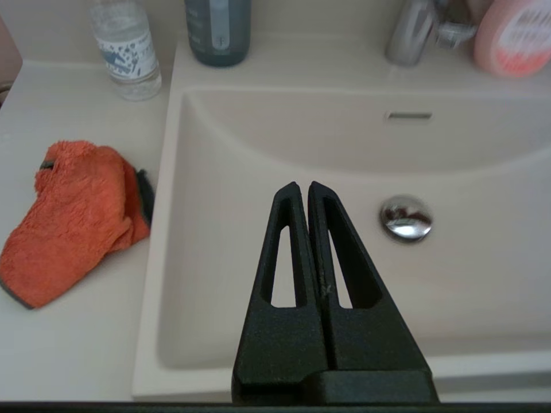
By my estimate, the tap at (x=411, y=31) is 47.1 cm from the camera.
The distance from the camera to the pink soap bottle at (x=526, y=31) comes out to 45.2 cm.
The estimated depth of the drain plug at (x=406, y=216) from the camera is 50.2 cm.
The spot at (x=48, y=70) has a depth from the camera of 52.1 cm.
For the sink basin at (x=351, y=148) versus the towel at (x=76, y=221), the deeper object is the sink basin.
